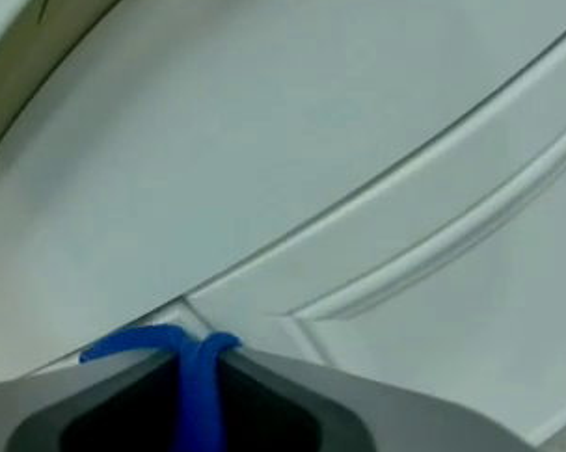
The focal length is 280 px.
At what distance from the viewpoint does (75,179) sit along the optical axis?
2.92 inches

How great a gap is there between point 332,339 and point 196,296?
6.2 cm

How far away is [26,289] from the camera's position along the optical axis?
0.294 ft

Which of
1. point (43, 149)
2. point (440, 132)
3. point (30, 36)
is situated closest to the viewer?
point (30, 36)

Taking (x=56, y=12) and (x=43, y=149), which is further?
(x=43, y=149)

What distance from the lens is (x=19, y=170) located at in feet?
0.224

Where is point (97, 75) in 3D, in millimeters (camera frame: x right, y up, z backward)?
(-51, 44, -62)

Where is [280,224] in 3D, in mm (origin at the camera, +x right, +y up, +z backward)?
(-1, 1, -93)

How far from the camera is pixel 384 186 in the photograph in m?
0.093

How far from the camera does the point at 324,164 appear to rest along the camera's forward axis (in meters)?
0.087

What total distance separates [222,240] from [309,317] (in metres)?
0.050

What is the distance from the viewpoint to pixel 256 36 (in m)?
0.067

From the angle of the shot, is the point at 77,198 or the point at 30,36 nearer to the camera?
the point at 30,36

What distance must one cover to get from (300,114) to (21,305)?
0.481 feet

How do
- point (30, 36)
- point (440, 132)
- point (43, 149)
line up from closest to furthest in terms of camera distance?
point (30, 36)
point (43, 149)
point (440, 132)

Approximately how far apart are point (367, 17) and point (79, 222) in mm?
113

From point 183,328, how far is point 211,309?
0.016 m

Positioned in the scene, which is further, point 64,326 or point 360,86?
point 64,326

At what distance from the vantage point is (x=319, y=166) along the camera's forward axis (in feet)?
0.284

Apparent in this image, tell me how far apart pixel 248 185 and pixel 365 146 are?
1.48 inches

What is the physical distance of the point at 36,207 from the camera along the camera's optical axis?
7.5cm

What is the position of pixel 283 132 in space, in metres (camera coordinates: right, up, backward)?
(0.001, 0.027, -0.080)

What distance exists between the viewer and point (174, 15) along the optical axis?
0.197ft
